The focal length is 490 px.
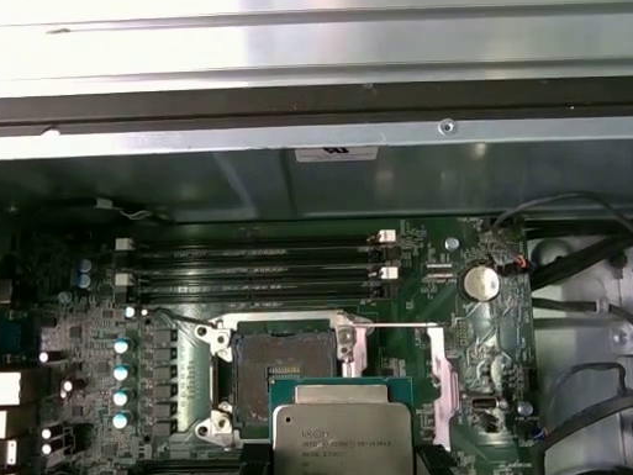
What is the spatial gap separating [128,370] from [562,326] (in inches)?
10.04

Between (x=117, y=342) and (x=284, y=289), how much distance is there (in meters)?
0.098

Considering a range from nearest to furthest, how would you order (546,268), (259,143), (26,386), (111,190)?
(259,143)
(111,190)
(26,386)
(546,268)

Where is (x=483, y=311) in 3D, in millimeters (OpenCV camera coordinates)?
(95, 43, 280)

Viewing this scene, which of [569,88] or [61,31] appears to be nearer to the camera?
[569,88]

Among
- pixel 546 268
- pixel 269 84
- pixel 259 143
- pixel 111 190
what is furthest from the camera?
pixel 269 84

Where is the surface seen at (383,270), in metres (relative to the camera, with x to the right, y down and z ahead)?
(0.036, 0.018, 0.267)

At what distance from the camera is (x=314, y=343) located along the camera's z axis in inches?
10.80

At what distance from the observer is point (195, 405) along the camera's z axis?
10.69 inches

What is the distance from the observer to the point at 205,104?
5.55 inches

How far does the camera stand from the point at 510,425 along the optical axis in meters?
0.270

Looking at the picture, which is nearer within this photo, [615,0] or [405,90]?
[405,90]

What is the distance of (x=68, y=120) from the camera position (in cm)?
14.0

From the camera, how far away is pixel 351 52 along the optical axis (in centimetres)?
32.9

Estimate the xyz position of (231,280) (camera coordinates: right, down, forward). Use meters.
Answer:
(-0.049, 0.025, 0.282)

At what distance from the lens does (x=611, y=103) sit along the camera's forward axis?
14.1 centimetres

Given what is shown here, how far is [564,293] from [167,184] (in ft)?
0.781

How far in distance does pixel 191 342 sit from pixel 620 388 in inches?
8.95

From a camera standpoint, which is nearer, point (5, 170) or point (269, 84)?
point (5, 170)

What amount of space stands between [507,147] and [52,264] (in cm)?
25.7

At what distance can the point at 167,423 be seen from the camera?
267mm

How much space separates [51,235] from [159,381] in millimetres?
110

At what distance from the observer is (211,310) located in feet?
0.919
